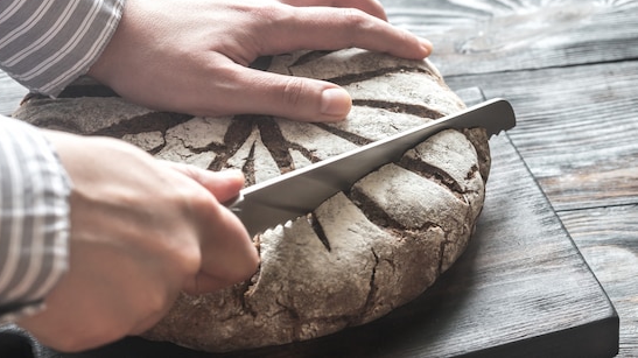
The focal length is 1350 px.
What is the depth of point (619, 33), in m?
0.98
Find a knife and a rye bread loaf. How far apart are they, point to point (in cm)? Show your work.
Knife: at (350, 169), depth: about 71.5 cm
Rye bread loaf: at (344, 227), depth: about 70.2 cm
Difference in the image plane: about 3.0 cm
Depth difference = 71.5 - 70.2 = 1.3 cm
Distance = sqrt(difference in the image plane^2 + depth difference^2) = sqrt(3.0^2 + 1.3^2) = 3.3 cm
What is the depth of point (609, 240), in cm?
81.0
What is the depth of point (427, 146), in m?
0.74
